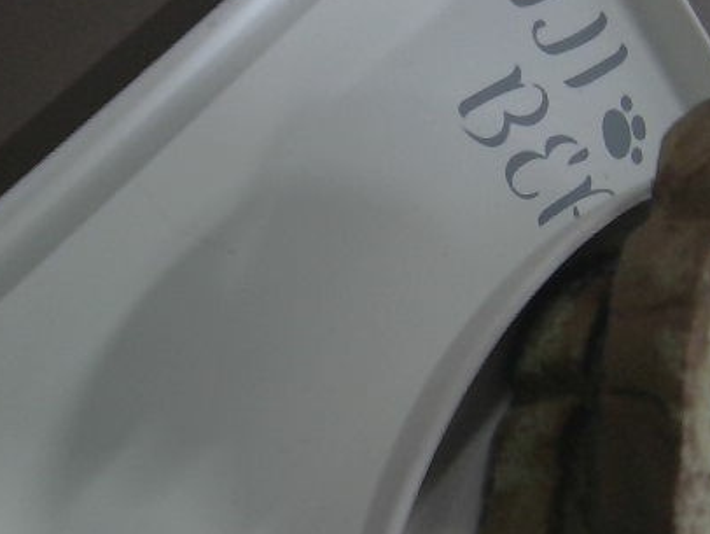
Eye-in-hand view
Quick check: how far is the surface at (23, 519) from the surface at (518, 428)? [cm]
Around 10.0 cm
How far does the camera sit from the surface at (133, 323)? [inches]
Around 6.8 in
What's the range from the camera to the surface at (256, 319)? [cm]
Around 18.9 cm
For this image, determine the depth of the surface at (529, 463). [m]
Around 0.154 m
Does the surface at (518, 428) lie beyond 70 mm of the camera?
Yes
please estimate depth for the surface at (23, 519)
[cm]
Around 15.9 cm
